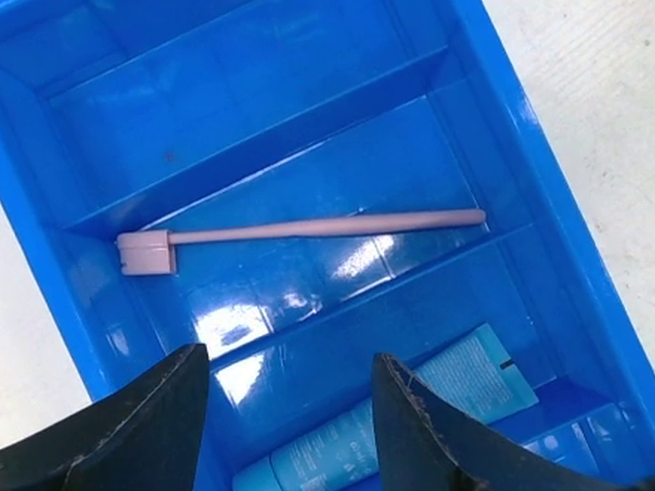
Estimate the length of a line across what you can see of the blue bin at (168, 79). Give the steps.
True span ≈ 19.6 cm
Edges: (77, 366), (547, 145)
Span in the image = √((547 - 77)² + (366 - 145)²) = 519 px
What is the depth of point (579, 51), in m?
0.301
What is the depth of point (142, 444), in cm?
9.5
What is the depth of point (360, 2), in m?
0.300
